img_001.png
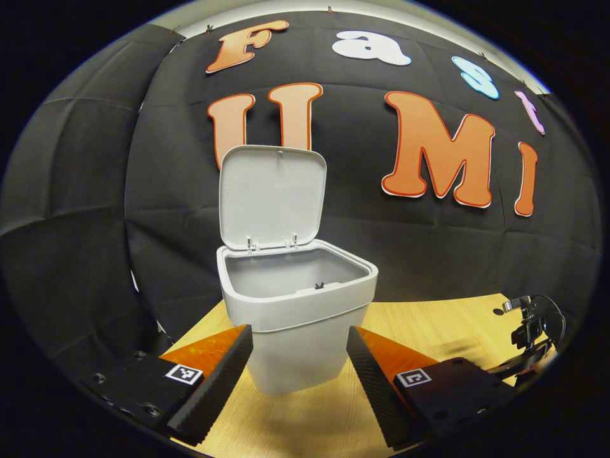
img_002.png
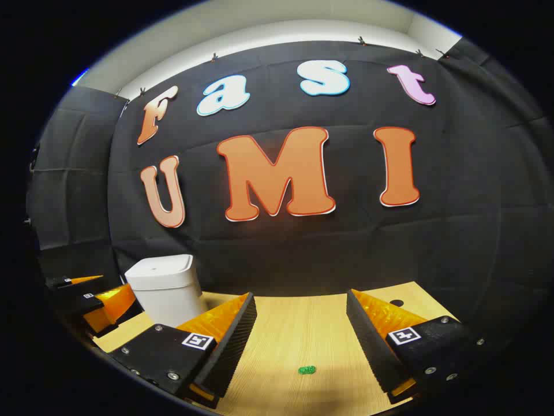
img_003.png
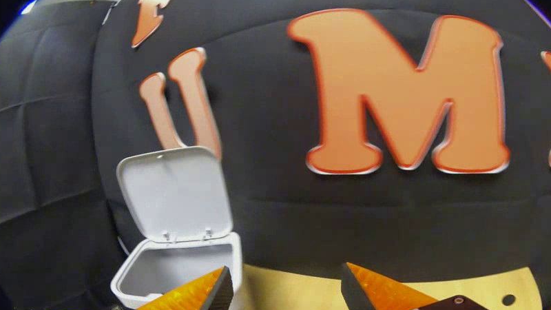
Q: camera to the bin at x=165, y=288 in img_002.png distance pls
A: The bin at x=165, y=288 in img_002.png sits about 36.2 centimetres away.
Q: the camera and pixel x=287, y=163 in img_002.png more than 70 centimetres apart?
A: no
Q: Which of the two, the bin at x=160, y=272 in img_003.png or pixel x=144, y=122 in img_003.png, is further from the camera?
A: Pixel x=144, y=122 in img_003.png is further away.
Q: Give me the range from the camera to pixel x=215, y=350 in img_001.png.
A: Pixel x=215, y=350 in img_001.png sits about 9.5 centimetres away.
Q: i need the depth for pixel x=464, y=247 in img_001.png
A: About 49.6 centimetres from the camera.
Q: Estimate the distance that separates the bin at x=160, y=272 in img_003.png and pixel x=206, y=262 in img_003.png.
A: Approximately 11.3 centimetres.
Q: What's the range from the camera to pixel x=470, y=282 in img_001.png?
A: 53.5 centimetres from the camera.
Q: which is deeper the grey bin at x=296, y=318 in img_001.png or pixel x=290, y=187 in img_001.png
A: It's pixel x=290, y=187 in img_001.png.
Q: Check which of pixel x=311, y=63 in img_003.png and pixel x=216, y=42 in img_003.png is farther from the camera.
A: That's pixel x=216, y=42 in img_003.png.
